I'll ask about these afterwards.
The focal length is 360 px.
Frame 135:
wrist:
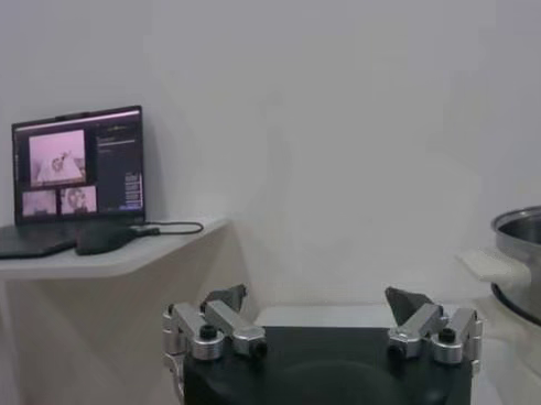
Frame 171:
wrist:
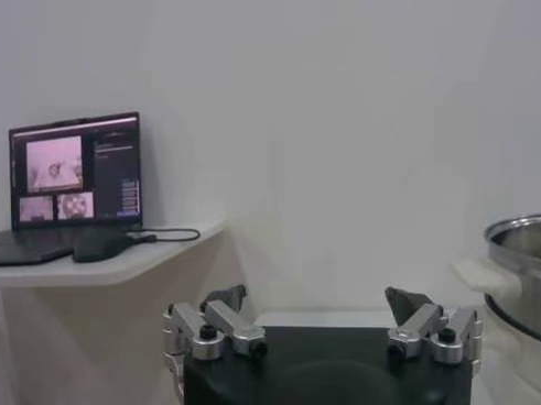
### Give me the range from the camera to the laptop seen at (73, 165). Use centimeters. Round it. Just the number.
91

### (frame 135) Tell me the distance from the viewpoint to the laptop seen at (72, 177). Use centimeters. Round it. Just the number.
91

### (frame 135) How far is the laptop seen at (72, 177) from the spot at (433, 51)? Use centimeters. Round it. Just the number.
86

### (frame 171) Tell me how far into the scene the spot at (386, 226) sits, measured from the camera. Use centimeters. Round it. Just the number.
72

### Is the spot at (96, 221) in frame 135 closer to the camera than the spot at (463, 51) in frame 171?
No.

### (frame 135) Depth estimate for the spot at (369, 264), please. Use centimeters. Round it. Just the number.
74

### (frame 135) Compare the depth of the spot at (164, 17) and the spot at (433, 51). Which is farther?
spot at (164, 17)

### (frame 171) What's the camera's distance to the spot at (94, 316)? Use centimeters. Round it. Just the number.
96

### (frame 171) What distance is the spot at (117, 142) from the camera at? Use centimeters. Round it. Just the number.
88

